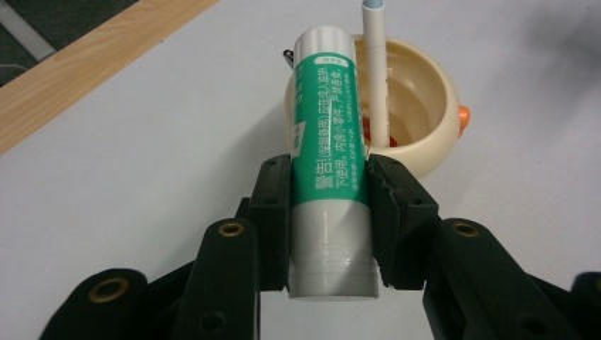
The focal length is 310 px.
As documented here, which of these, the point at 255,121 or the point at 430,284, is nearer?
the point at 430,284

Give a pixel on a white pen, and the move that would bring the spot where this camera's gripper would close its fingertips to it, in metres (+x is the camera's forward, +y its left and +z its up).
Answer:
(373, 70), offset (0.070, -0.034, 0.066)

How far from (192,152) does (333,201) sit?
0.202 m

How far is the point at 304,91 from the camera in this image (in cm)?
11.8

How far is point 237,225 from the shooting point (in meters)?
0.073

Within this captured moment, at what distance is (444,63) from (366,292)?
298 mm

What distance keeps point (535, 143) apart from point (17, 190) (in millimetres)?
440

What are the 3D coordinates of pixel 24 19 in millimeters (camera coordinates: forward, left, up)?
(1199, 1075, 592)

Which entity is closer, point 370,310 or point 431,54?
point 370,310

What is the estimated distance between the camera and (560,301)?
62 mm

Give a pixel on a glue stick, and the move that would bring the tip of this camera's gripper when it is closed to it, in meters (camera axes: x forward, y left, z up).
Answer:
[329,149], offset (-0.015, 0.001, 0.013)

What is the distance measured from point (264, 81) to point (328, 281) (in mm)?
247

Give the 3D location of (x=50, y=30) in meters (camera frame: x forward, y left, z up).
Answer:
(1.192, 0.973, 0.546)

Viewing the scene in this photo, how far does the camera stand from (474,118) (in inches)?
11.10

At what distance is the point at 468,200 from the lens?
24.7cm

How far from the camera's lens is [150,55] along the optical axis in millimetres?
307

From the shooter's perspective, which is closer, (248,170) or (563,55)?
(248,170)

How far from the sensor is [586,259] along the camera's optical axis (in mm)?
229

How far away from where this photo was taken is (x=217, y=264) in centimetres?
6.1
